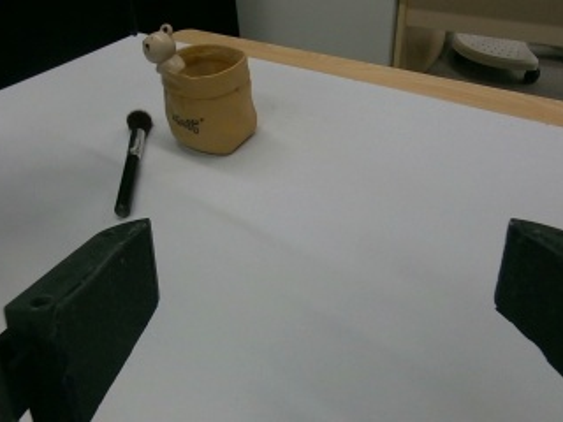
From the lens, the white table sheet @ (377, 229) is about 27.3 cm away.
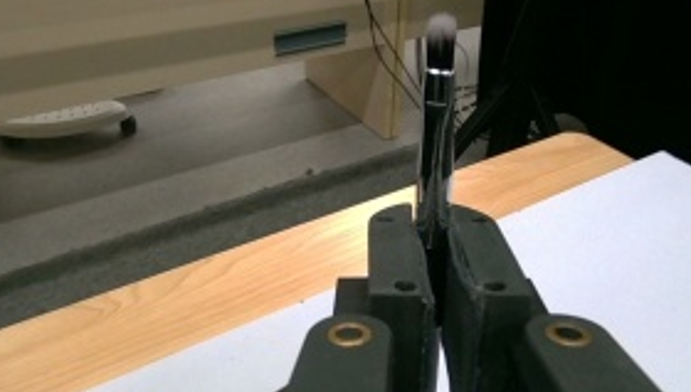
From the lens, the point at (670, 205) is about 44.6 cm away.
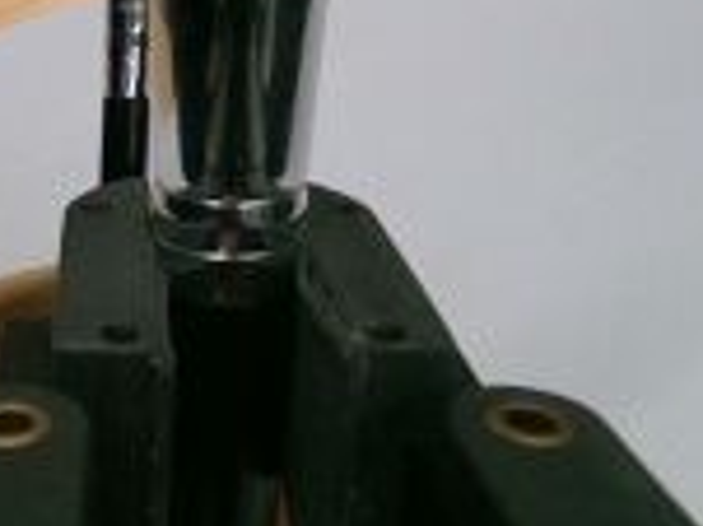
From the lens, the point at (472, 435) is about 7.5 cm away.
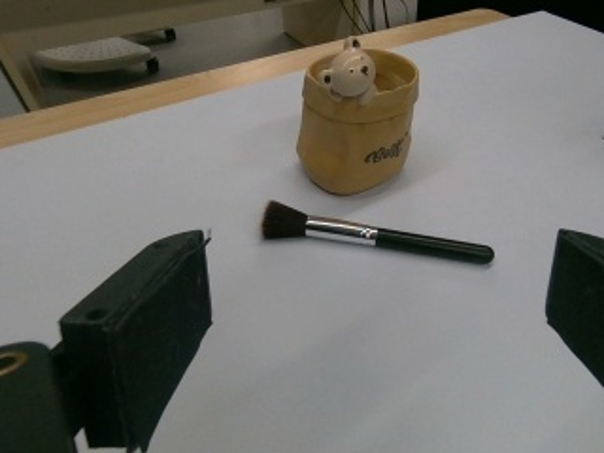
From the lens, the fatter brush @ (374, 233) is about 25.8 cm away.
